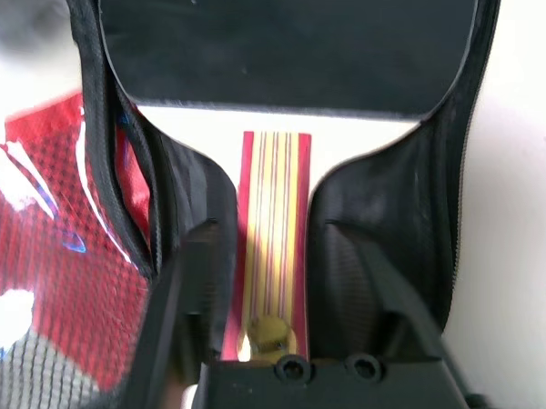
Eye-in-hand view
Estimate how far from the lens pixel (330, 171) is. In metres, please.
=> ~0.124m
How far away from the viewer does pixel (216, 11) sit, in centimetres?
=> ~12.7cm
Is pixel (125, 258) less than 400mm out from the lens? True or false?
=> true
